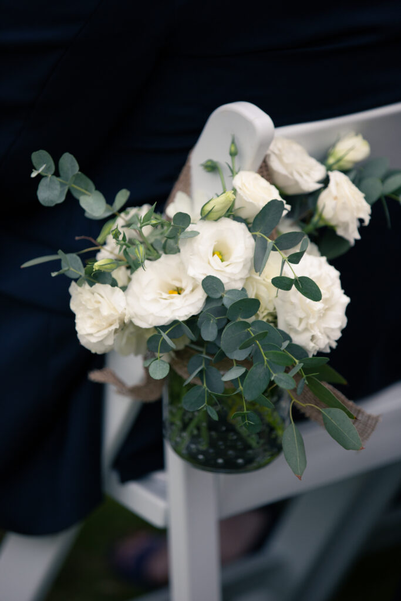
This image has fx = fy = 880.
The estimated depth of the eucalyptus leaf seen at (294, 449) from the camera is 0.597 meters.
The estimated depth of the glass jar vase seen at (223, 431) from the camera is 0.703 meters.
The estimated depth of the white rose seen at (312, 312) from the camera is 0.596 meters.
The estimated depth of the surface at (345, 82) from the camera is 0.767 meters.
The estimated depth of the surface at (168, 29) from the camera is 0.714 meters.
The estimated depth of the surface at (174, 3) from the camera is 0.707 meters.
